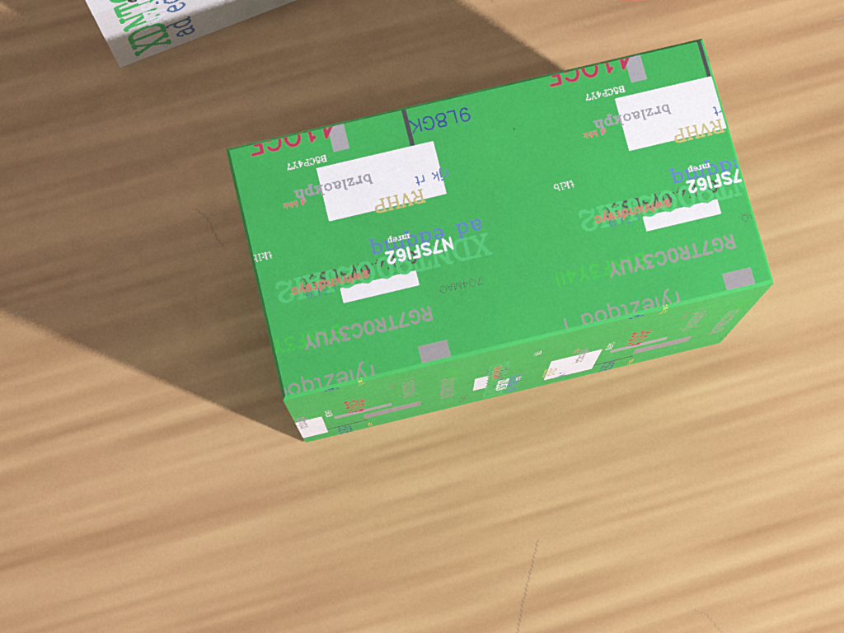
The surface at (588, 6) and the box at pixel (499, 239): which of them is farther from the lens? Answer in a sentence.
The farther one is the surface at (588, 6).
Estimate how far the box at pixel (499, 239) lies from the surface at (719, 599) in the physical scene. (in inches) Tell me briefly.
About 5.1 in, straight-line.
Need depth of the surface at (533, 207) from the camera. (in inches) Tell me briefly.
Depth: 16.1 in.
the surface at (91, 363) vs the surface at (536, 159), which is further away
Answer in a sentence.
The surface at (91, 363) is deeper.
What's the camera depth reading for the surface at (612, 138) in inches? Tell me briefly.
16.2 in or so.
